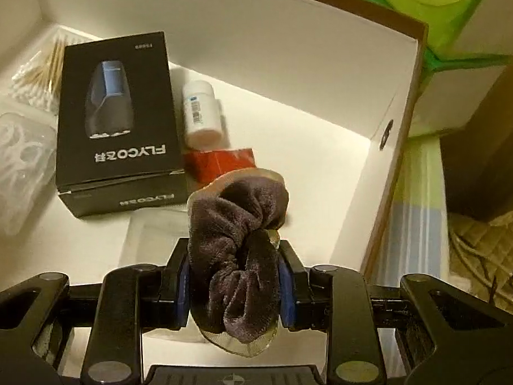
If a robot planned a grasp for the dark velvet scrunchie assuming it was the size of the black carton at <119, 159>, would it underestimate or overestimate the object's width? overestimate
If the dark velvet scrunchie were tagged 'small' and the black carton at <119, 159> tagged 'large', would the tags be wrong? no
